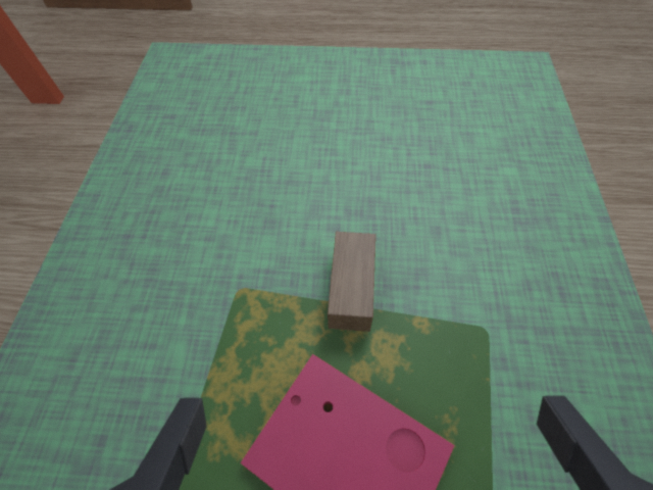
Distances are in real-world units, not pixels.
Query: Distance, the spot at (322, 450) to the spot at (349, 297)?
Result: 0.153m
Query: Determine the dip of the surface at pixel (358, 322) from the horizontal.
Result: 90 deg
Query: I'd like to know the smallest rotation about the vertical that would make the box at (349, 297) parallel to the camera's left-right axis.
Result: 85 deg
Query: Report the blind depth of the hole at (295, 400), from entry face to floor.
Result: 0.006m
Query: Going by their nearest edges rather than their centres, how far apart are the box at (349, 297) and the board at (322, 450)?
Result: 0.037m
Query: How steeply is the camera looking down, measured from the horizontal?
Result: 59 deg
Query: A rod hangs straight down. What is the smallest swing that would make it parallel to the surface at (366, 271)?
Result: 90 deg
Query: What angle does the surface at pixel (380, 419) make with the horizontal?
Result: 0 deg
